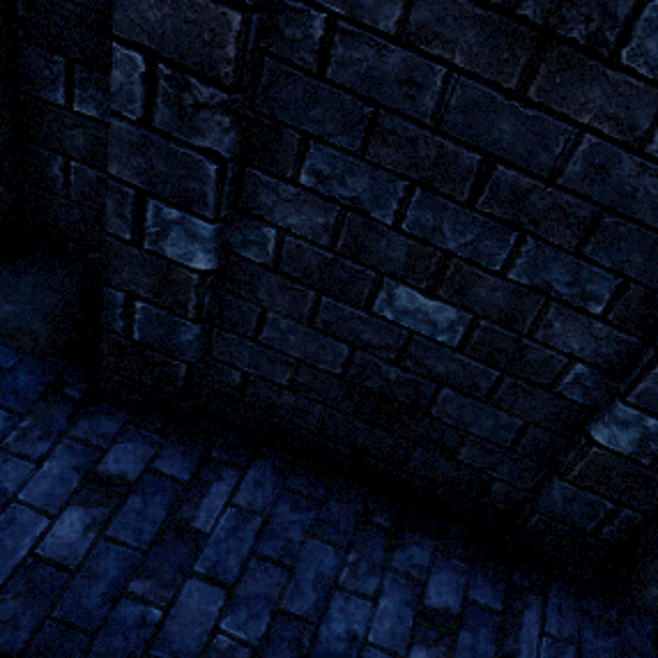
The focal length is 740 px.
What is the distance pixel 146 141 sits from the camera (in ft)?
8.62

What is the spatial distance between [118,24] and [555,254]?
1518 mm

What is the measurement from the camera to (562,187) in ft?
7.53

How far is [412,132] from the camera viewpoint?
2.36 metres

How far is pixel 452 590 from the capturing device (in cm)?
311

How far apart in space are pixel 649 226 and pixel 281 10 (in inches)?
50.2

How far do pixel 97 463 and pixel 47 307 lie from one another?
70 centimetres

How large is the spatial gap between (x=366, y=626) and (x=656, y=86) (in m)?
2.20

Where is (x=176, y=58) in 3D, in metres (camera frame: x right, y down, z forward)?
(-0.45, -0.80, 2.42)

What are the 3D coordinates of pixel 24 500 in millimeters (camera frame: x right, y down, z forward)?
(-1187, 691, 2983)

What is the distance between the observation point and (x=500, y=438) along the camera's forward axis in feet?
9.74

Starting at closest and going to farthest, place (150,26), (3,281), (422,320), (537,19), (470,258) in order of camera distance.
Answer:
(537,19) → (150,26) → (470,258) → (422,320) → (3,281)

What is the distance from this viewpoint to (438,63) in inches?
87.5

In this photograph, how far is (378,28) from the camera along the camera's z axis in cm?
223

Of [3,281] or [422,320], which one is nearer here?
[422,320]

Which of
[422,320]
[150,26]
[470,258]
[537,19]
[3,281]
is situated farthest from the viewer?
[3,281]

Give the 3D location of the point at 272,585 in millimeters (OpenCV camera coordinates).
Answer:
(-223, 1056, 2941)

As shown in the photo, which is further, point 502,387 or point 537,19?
point 502,387

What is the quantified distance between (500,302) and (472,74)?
774 mm

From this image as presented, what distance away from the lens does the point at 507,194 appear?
2.37m

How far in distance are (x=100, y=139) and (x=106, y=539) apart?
1494mm

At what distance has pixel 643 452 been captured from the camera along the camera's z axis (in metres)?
2.69

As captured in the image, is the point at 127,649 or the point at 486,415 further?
the point at 486,415
